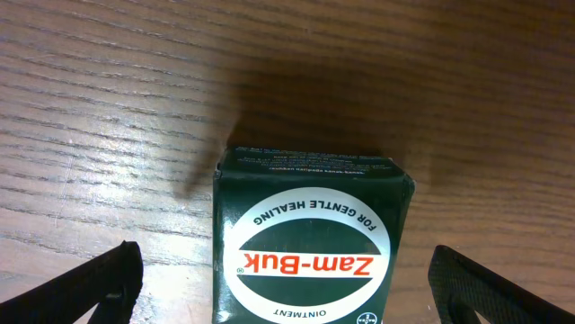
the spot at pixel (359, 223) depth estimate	3.6 inches
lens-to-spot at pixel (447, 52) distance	4.1 inches
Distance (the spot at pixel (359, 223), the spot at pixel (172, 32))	3.4 inches
